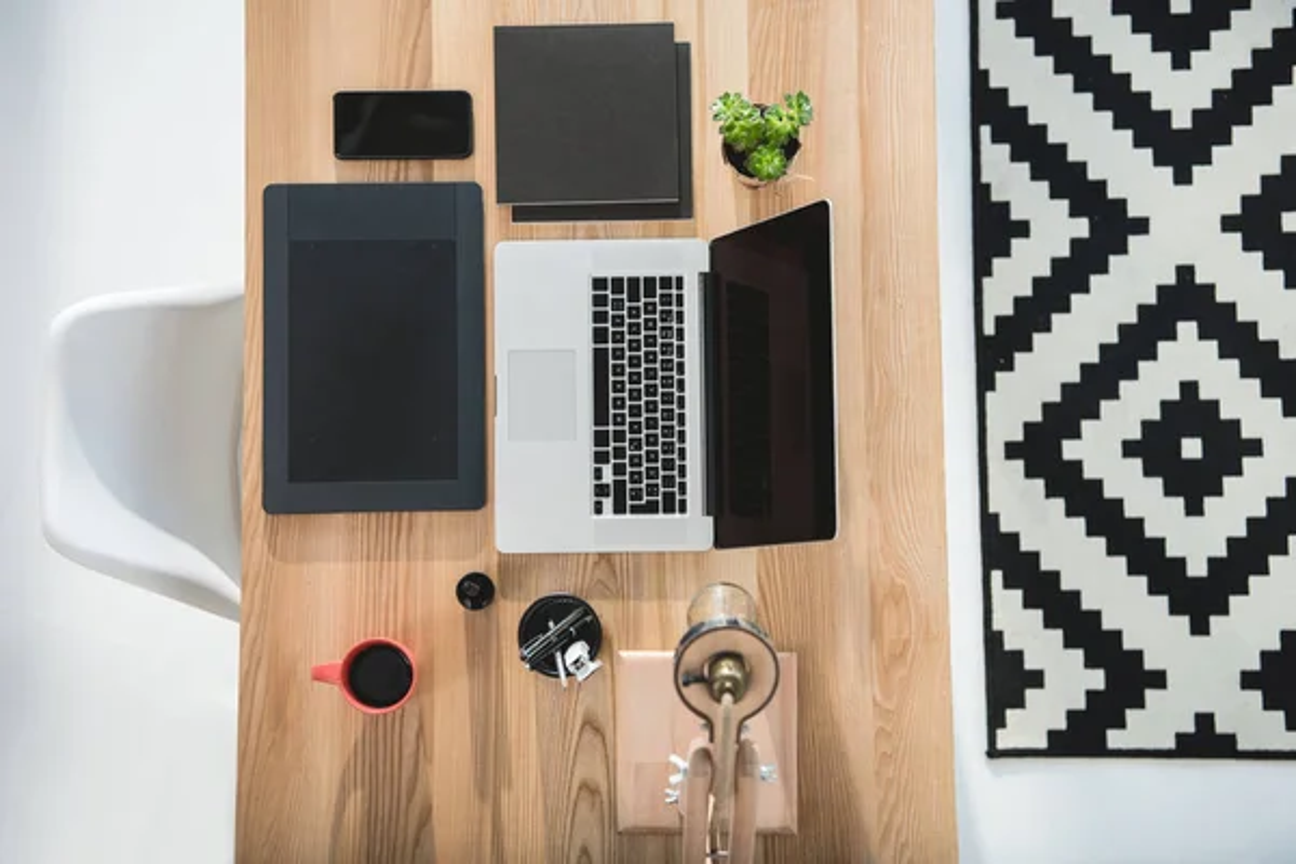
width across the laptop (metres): 0.37
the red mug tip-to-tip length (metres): 0.12
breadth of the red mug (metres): 0.08
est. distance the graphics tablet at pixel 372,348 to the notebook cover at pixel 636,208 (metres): 0.34
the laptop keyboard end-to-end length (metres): 0.27
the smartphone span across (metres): 0.08
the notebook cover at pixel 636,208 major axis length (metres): 0.24
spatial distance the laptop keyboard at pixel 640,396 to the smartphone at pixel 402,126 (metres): 0.42
